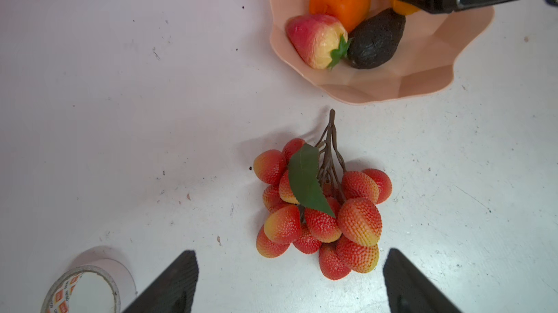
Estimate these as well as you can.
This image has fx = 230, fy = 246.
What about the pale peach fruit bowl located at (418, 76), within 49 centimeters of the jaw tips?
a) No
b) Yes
b
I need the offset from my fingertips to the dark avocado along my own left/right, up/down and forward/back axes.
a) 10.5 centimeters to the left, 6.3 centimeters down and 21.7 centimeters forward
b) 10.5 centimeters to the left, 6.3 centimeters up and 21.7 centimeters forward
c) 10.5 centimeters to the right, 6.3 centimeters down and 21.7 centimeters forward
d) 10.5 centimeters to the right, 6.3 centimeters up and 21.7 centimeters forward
d
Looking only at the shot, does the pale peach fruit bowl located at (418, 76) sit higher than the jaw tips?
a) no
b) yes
b
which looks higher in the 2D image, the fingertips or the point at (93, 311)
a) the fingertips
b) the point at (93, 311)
a
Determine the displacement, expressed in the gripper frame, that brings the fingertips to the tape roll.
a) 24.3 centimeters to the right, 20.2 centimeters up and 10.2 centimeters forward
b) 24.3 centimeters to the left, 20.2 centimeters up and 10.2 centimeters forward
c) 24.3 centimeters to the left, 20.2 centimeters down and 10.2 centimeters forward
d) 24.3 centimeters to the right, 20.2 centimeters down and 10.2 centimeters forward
c
